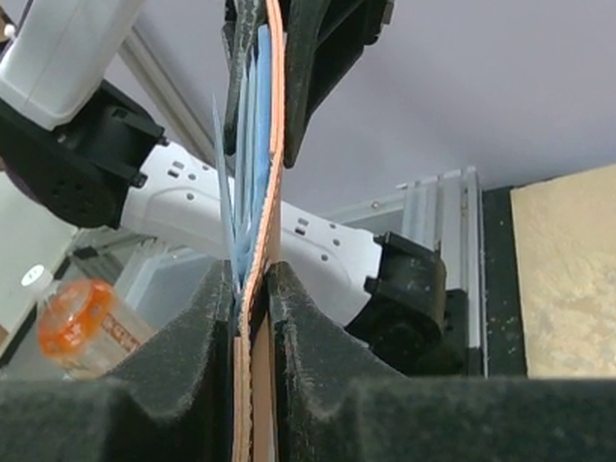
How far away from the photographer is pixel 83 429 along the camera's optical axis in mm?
32

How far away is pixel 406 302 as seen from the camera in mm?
443

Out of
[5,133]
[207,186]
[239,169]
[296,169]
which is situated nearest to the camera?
[239,169]

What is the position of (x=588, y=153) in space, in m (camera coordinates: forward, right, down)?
(0.693, 0.316, -0.089)

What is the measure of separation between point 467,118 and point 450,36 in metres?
0.10

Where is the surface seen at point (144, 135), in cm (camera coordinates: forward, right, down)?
(43.2, -12.2, -7.2)

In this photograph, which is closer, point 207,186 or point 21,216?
point 207,186

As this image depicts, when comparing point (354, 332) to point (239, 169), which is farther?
point (354, 332)

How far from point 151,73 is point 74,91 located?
0.34m

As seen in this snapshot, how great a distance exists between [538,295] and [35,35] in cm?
48.1

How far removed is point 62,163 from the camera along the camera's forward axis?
39.8 centimetres

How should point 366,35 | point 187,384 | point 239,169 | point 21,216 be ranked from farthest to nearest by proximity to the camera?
point 21,216 > point 366,35 > point 239,169 > point 187,384

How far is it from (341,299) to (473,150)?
359 millimetres

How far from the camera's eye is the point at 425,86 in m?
0.68

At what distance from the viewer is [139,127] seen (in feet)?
1.42

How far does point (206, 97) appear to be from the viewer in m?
0.74

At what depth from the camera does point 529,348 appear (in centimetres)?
53.9

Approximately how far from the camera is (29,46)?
0.36 m

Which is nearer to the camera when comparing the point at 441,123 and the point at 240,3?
the point at 240,3

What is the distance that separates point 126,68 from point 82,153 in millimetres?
330

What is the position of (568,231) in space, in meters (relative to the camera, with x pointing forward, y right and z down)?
(0.615, 0.259, 0.000)

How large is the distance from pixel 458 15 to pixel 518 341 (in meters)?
0.33

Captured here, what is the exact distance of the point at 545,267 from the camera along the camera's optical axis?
1.951 ft
